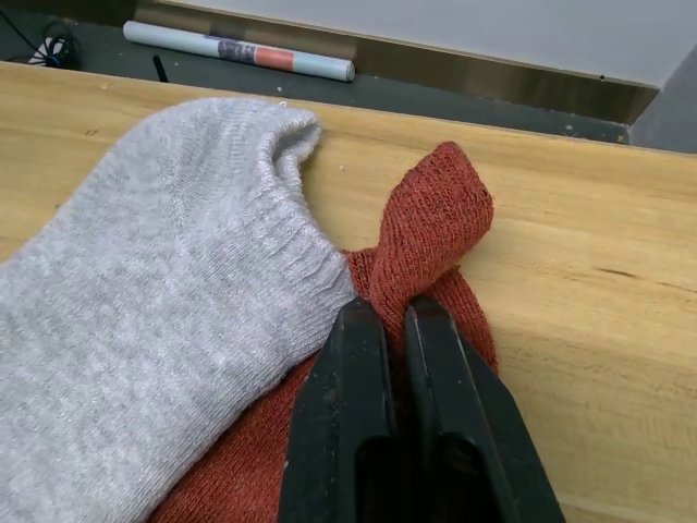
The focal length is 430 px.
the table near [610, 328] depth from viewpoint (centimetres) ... 11
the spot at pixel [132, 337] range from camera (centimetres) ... 10
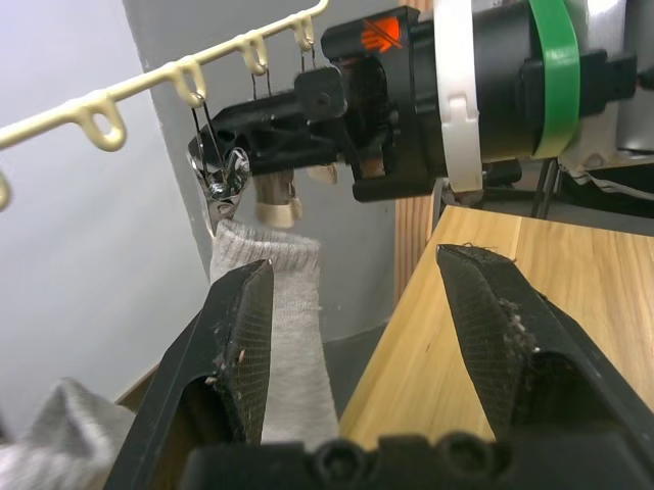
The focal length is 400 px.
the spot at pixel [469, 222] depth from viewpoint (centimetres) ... 54
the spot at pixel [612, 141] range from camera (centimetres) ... 12
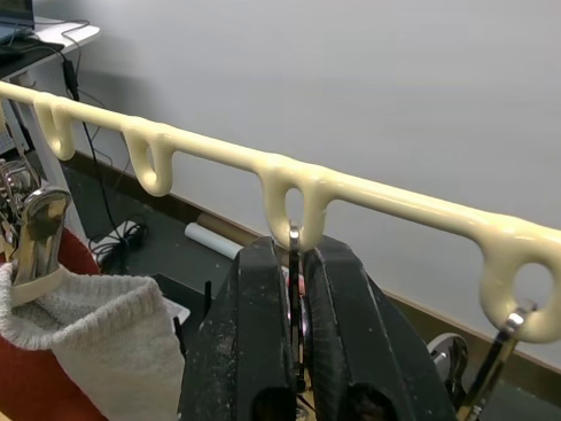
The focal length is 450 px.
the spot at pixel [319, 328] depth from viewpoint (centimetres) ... 7
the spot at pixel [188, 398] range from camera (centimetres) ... 6
